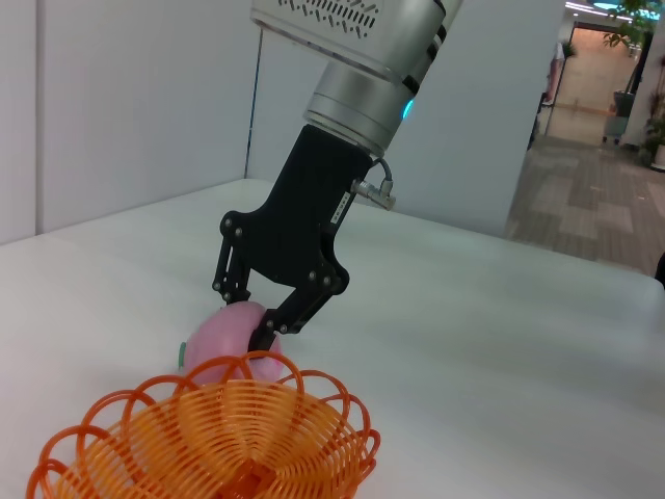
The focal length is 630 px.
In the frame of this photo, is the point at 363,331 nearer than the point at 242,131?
Yes

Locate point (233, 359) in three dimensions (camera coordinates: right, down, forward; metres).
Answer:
(-0.049, 0.057, 0.339)

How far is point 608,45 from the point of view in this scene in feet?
14.565

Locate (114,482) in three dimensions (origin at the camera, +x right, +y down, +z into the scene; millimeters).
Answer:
(-90, 99, 275)

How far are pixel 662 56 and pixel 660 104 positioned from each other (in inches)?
12.73

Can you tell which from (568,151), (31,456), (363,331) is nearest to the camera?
(31,456)

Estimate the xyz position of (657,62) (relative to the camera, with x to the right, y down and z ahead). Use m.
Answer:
(2.291, -1.313, 4.414)

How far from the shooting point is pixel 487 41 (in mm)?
763

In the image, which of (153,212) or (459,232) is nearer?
(153,212)

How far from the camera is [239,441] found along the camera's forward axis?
0.306m

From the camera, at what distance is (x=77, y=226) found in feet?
2.046

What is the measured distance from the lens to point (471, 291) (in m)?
0.623

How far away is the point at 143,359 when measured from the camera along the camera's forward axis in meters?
0.412

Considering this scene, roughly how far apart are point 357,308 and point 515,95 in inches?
15.36

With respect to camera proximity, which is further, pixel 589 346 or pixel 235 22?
pixel 235 22

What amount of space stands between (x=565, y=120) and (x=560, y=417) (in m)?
4.650

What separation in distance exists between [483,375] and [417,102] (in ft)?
1.466

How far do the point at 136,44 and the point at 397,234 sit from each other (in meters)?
0.359

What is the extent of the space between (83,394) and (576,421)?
1.022 ft

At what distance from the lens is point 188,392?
0.309 metres

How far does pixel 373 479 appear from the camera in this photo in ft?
1.098

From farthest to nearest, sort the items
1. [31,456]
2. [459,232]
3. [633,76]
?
[633,76]
[459,232]
[31,456]

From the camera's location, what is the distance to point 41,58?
0.532 m
